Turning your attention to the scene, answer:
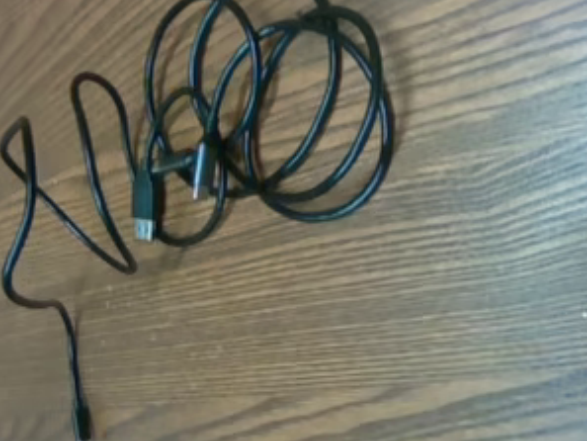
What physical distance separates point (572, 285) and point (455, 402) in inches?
2.89

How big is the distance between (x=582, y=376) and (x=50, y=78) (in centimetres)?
37.3

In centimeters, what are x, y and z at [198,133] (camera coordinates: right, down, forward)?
(-5.3, -4.8, 36.3)

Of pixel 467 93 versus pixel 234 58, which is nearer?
pixel 467 93

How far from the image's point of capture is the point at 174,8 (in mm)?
347

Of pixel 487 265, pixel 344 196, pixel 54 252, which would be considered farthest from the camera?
pixel 54 252

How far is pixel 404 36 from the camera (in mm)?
288

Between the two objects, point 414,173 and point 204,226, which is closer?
point 414,173

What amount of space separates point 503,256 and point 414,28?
0.11 m

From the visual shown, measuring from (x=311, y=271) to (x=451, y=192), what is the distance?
0.08m

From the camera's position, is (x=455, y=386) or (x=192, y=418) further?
(x=192, y=418)

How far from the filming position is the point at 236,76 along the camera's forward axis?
1.132ft

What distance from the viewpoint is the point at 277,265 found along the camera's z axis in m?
0.34

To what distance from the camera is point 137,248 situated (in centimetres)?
39.9

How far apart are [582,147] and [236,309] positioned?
194mm

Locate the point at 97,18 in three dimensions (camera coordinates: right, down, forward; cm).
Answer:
(-12.3, -12.6, 40.8)

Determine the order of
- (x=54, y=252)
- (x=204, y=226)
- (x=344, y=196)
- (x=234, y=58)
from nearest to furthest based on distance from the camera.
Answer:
(x=344, y=196), (x=234, y=58), (x=204, y=226), (x=54, y=252)

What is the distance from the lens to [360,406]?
310 mm

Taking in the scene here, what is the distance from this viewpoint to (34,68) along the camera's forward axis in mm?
450

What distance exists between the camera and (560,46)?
25.1 centimetres

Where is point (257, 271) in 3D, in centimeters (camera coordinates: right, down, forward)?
(-1.9, 2.8, 34.3)

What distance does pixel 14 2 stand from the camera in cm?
46.0

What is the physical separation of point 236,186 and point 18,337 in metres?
0.25
